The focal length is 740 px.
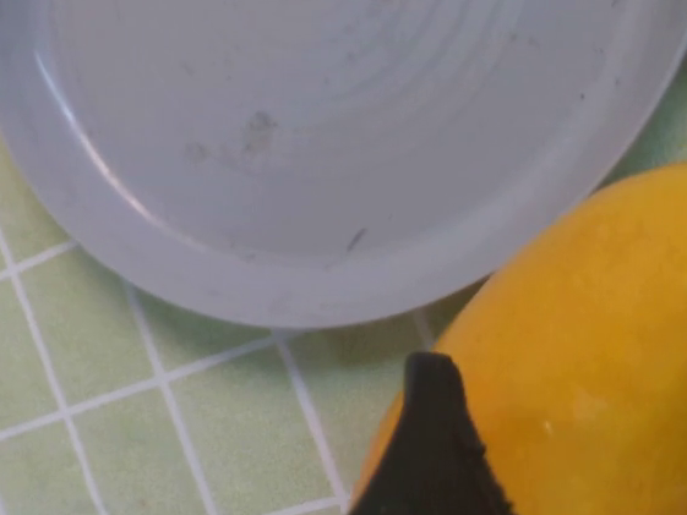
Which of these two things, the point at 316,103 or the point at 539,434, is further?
the point at 316,103

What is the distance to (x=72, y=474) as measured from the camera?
0.239 m

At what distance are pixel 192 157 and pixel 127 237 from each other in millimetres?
33

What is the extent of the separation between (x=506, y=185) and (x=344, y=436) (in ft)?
0.264

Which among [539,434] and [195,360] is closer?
[539,434]

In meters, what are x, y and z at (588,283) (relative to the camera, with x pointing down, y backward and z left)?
(0.004, -0.114, -0.037)

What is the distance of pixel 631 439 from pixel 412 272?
91 mm

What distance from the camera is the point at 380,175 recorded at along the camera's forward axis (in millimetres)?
190

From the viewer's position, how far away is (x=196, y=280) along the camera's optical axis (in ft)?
0.698

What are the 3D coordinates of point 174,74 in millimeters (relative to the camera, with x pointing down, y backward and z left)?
(-52, -208, 47)

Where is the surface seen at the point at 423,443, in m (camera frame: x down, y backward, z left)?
(0.021, -0.083, -0.009)

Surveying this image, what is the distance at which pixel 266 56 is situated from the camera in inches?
7.78

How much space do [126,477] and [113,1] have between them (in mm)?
143

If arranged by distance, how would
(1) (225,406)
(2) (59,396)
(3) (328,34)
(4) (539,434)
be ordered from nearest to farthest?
(4) (539,434)
(3) (328,34)
(1) (225,406)
(2) (59,396)

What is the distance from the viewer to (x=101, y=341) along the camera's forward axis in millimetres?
227

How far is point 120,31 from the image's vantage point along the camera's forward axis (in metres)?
0.213

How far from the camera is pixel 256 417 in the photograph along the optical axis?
0.692ft

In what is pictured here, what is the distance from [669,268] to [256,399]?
0.426ft

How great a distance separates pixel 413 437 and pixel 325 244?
0.116 m

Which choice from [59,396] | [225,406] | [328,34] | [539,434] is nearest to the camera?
[539,434]

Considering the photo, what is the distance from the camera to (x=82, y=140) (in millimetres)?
222

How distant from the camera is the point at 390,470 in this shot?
0.254 ft

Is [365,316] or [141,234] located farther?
[141,234]
